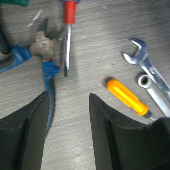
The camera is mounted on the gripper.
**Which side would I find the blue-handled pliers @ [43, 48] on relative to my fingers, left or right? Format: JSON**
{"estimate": "left"}

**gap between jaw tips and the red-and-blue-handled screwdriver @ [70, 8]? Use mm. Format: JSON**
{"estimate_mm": 91}

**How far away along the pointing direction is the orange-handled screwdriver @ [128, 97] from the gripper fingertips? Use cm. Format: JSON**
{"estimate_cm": 2.9}

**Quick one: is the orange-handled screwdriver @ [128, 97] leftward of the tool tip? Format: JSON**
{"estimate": false}

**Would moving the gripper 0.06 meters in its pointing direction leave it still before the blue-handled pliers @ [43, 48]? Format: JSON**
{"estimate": false}

